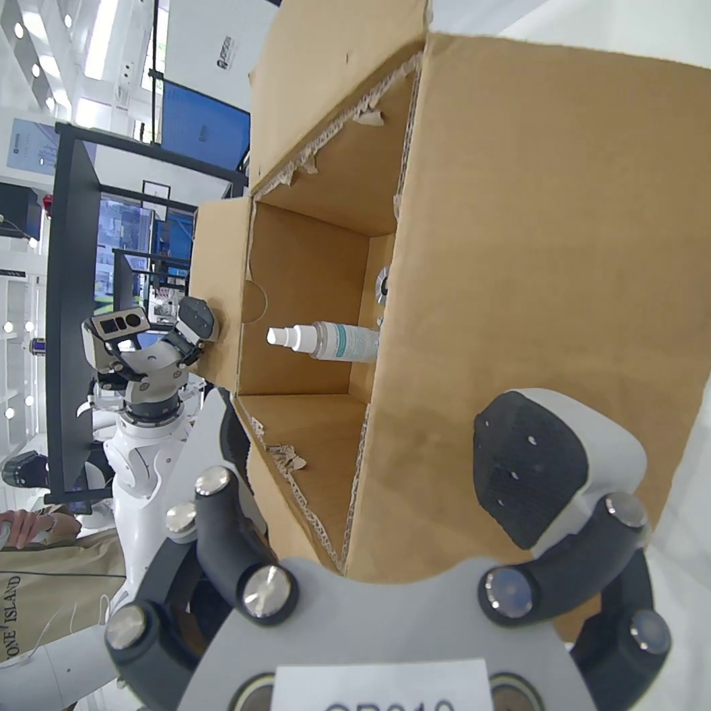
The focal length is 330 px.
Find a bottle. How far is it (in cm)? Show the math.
Location: (324, 341)
Edges: (320, 359), (324, 321)
Size in the image = √((324 - 320)² + (359 - 321)²) = 38 px
Real size ≈ 3.9 cm
Depth = focal length · real size / size in the image = 330 · 3.9 / 38 = 33.9 cm
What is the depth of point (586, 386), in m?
0.122
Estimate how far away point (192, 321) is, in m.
0.388
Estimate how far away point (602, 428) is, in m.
0.078
